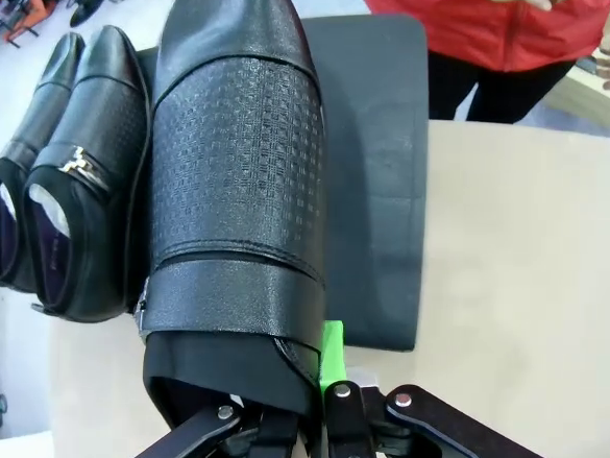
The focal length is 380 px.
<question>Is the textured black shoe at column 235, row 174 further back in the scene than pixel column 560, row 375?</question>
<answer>No</answer>
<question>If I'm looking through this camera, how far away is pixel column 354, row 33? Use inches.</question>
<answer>10.5 in from the camera.</answer>
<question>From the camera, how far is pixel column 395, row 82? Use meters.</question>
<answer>Pixel column 395, row 82 sits about 0.259 m away.</answer>
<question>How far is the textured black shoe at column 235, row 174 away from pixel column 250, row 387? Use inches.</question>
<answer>I'd say 2.6 in.</answer>
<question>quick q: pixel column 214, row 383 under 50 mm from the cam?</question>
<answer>No</answer>
